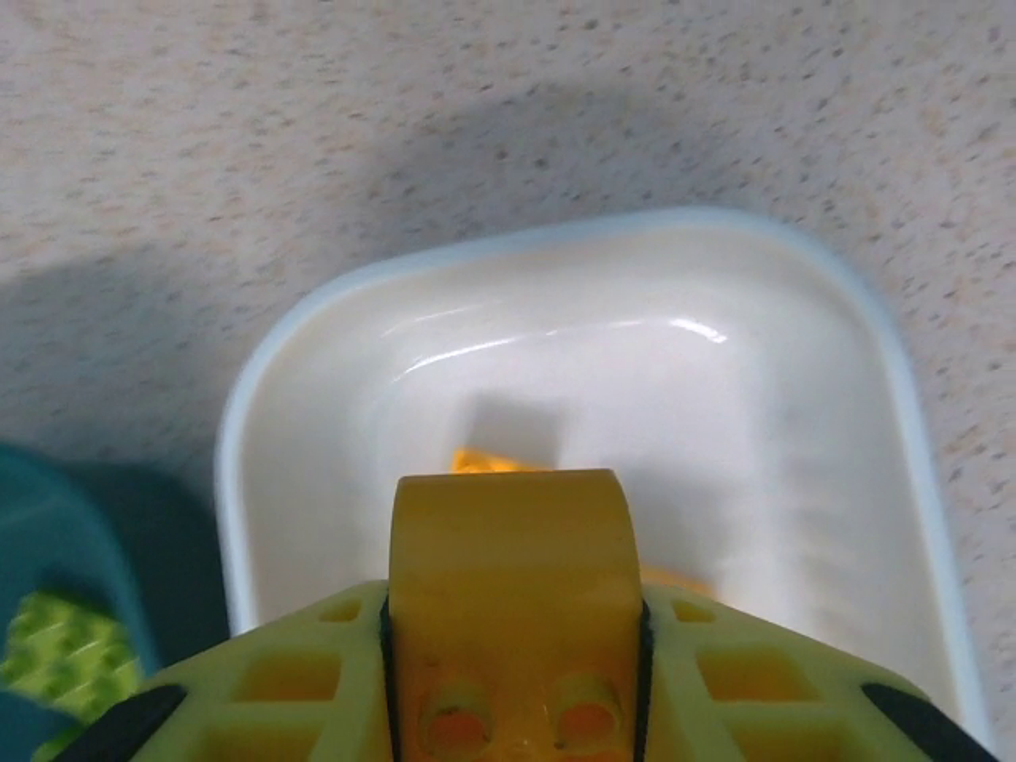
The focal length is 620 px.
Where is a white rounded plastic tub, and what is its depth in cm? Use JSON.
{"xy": [696, 353], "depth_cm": 19.9}
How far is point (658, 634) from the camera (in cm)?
7.2
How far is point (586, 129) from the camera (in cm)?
21.2
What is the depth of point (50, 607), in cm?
20.9
